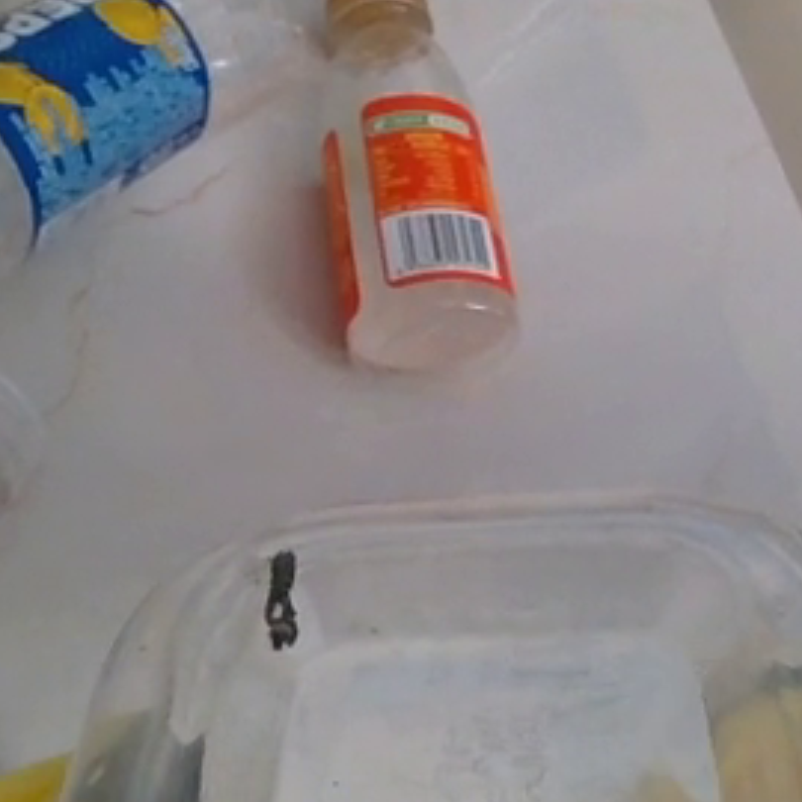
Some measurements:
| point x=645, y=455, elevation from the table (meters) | 0.00 |
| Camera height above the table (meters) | 0.30 |
